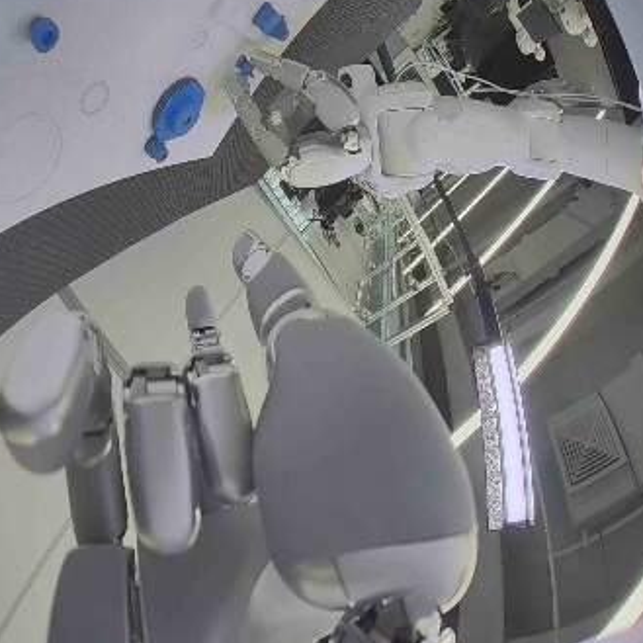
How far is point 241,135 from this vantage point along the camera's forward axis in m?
0.416

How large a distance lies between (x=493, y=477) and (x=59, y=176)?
79.2cm

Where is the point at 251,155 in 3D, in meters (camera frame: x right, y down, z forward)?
(-0.149, -0.306, 0.543)

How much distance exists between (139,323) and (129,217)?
1.942ft

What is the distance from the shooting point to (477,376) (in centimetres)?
61.2

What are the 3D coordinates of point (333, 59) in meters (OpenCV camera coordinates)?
(0.040, -0.399, 0.418)

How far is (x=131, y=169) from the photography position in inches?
8.86

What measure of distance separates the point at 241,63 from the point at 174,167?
5.99 inches

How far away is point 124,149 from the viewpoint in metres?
0.191

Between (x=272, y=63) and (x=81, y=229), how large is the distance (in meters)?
0.251

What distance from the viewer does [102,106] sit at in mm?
132

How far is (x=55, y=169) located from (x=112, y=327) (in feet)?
2.376

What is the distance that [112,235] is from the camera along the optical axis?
10.91 inches

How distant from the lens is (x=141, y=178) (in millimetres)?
256

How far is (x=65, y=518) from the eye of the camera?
21.92 inches

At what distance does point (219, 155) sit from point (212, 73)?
0.666ft

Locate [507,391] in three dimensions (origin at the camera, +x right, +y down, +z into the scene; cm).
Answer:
(45.7, 12.6, 55.8)

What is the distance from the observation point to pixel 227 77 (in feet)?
0.800
